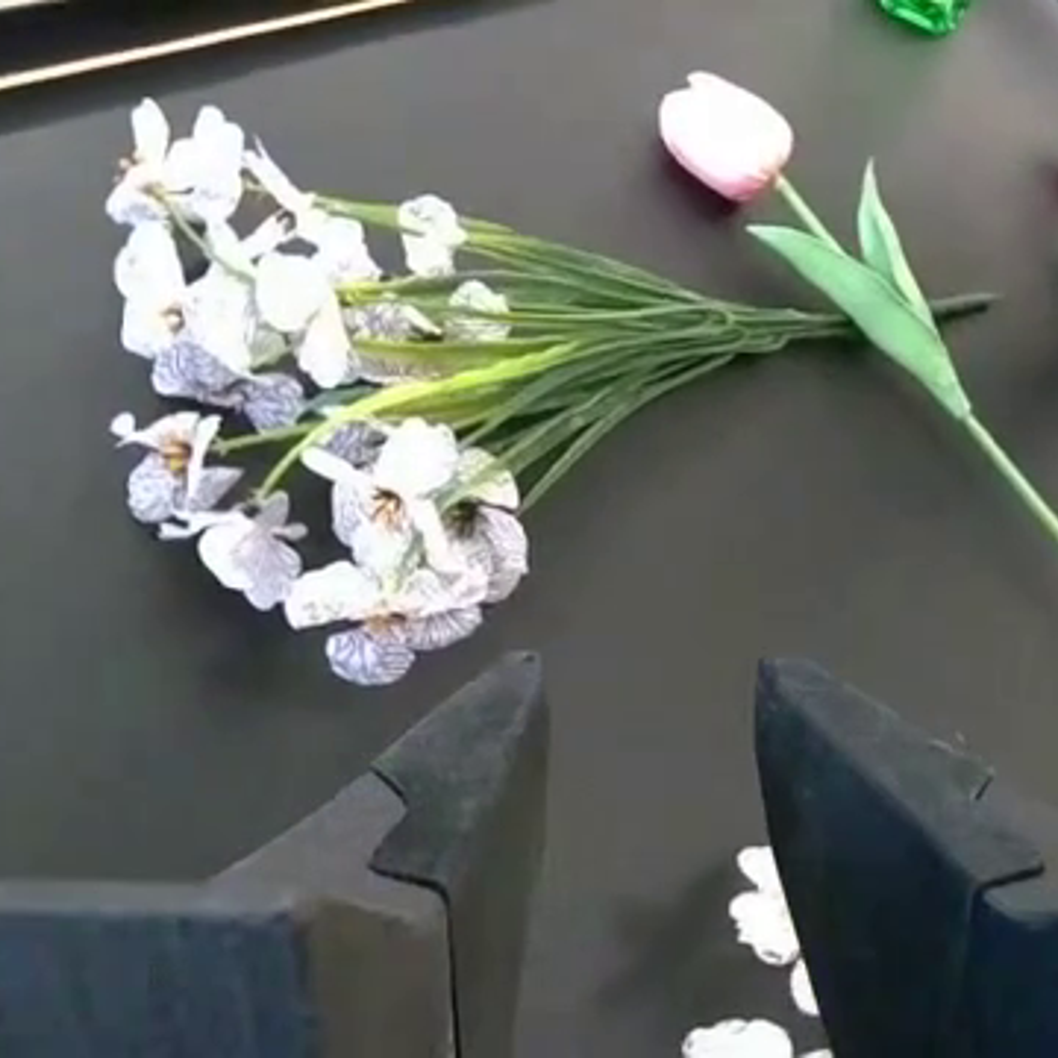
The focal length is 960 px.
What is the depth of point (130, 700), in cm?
19.7
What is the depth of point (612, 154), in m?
0.331
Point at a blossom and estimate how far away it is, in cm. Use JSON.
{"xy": [409, 612], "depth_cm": 19.9}
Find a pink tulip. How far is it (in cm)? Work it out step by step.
Pixel: (724, 127)
Opposite edges: (668, 98), (778, 171)
Size in the image = √((778 − 668)² + (171 − 98)²) = 132 px
Actual size ≈ 4.5 cm
Depth = focal length × actual size / size in the image = 960 × 4.5 / 132 = 32.7 cm
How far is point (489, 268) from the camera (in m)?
0.263
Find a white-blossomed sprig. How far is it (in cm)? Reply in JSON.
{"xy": [430, 383], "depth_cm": 21.4}
